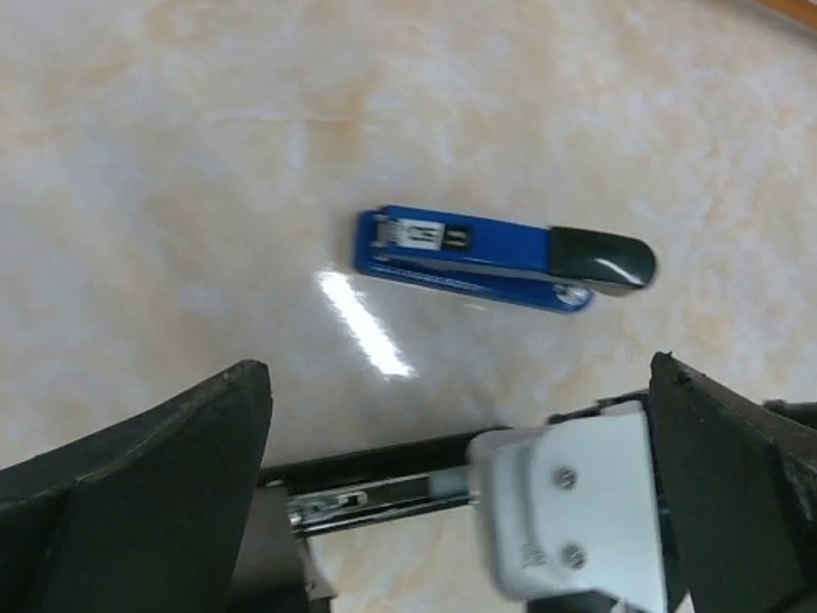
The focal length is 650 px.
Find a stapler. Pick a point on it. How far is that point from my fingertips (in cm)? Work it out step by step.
Where the fingertips would meet: at (456, 375), depth ≈ 14.9 cm
Stapler: at (552, 269), depth ≈ 31.8 cm
Ahead = object depth - fingertip depth = 31.8 - 14.9 = 16.9 cm
Right of the fingertips ≈ 4.8 cm
Down from the fingertips ≈ -3.0 cm
Distance = √(ahead² + right² + down²) = √(16.9² + 4.8² + (-3.0)²) = 17.8 cm
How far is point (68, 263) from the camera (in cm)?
26.2
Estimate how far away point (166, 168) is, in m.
0.286
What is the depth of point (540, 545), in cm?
16.3
